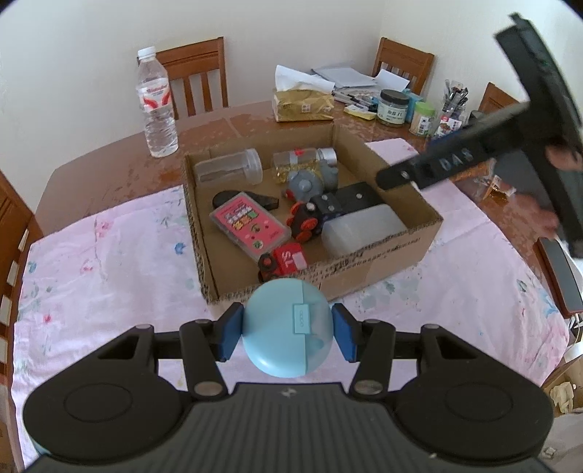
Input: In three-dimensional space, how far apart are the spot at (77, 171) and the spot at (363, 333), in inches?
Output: Approximately 25.8 in
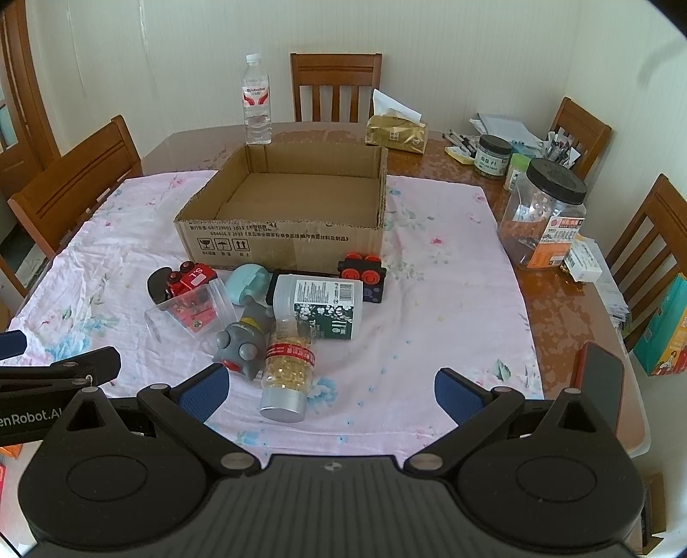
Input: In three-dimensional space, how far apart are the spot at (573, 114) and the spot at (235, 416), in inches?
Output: Approximately 63.7 in
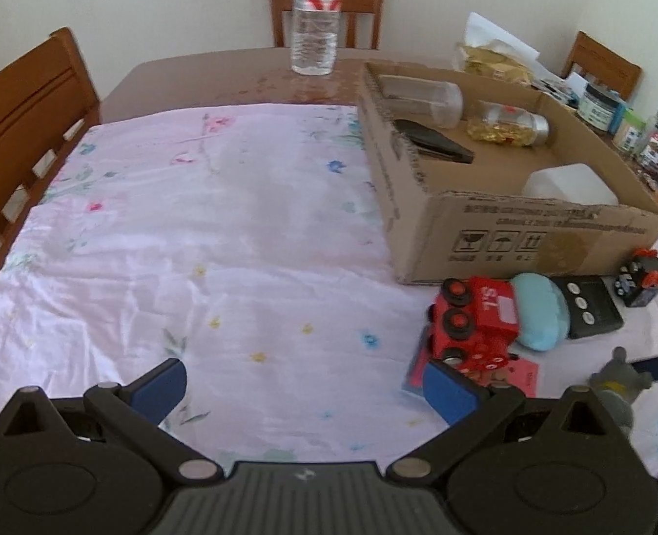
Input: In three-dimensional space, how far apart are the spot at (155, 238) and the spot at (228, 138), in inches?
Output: Approximately 5.7 in
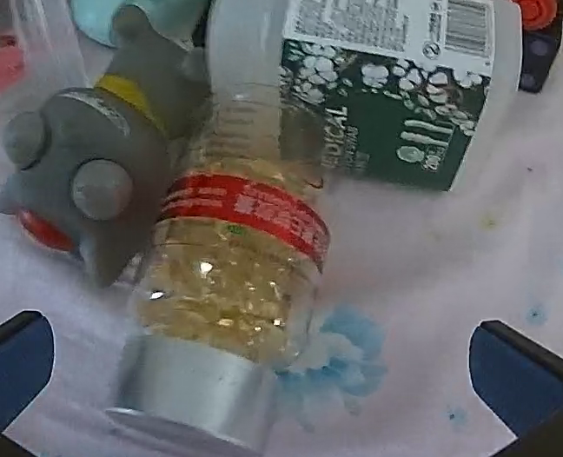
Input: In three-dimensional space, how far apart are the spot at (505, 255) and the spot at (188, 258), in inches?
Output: Approximately 4.0 in
